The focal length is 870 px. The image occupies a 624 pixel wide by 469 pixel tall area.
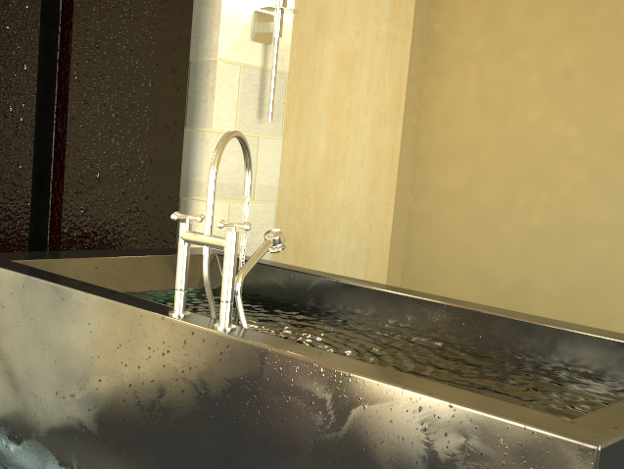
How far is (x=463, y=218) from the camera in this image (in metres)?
5.41

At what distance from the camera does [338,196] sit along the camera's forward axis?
510 centimetres

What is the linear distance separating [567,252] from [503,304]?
515 millimetres

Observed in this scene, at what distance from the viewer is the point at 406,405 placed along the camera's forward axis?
1.62 metres

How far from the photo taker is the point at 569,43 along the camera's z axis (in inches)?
195

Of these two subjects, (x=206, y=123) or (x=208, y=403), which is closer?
(x=208, y=403)

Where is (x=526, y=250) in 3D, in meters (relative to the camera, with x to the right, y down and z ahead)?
(1.26, 0.10, 5.14)

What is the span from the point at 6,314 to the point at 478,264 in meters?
3.38

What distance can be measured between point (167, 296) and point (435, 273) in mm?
2863

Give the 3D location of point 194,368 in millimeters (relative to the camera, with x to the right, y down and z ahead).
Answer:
(-275, 312, 2012)

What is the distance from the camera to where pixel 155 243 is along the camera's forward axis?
3.72 m

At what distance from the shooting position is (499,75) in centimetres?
525

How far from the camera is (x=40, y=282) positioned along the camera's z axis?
96.0 inches

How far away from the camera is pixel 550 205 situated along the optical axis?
198 inches

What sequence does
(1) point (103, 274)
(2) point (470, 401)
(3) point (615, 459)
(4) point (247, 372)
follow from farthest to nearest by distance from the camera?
(1) point (103, 274), (4) point (247, 372), (2) point (470, 401), (3) point (615, 459)

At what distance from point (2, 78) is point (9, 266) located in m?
0.84

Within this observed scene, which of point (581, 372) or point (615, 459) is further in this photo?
point (581, 372)

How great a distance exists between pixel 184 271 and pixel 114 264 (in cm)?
99

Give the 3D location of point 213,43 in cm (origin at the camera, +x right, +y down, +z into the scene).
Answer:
(-44, -84, 385)

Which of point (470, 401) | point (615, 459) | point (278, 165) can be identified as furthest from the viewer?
point (278, 165)

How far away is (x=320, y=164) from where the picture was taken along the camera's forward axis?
4.95 meters

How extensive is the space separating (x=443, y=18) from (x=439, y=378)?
12.3 feet

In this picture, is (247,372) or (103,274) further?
(103,274)
